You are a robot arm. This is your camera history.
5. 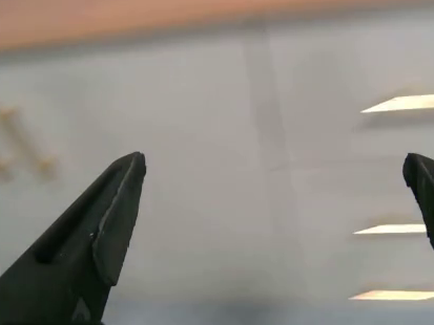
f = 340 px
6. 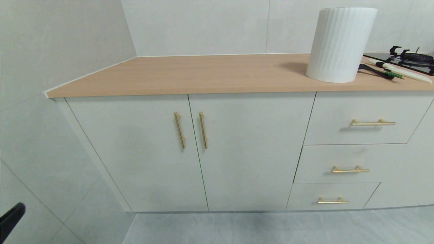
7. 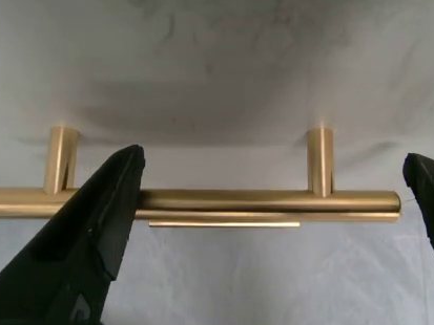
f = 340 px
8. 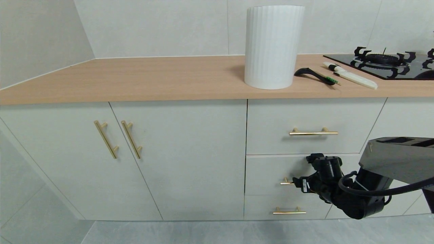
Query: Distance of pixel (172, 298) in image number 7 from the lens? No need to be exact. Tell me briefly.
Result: The depth is 536 millimeters.
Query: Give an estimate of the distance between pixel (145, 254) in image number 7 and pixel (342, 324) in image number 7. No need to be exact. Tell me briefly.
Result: Looks like 325 millimeters.
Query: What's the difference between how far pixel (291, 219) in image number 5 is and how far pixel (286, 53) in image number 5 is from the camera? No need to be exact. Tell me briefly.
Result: Just about 183 millimeters.
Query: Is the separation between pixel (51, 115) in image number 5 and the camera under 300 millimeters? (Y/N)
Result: N.
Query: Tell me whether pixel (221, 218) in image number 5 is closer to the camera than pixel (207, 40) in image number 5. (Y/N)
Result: N.
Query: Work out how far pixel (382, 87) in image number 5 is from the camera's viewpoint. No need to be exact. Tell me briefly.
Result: Around 374 millimeters.
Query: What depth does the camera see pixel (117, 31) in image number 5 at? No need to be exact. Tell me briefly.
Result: It's roughly 370 millimeters from the lens.
